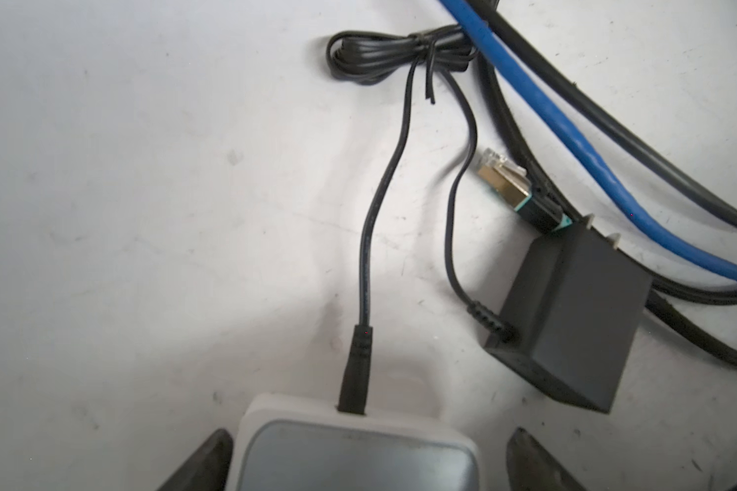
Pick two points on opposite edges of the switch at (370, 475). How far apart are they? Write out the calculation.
True span ~ 5.9 cm
Edges: (227, 475), (483, 475)
Apparent span = 483 - 227 = 256 px
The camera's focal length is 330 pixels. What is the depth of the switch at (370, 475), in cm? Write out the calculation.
Distance from the camera = focal length * true span / apparent span = 330 * 5.9 / 256 = 7.6 cm
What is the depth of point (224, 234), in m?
0.108
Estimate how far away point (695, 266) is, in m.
0.155
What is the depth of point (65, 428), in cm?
9.1
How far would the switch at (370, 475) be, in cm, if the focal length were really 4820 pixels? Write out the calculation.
Distance from the camera = focal length * true span / apparent span = 4820 * 5.9 / 256 = 111.1 cm
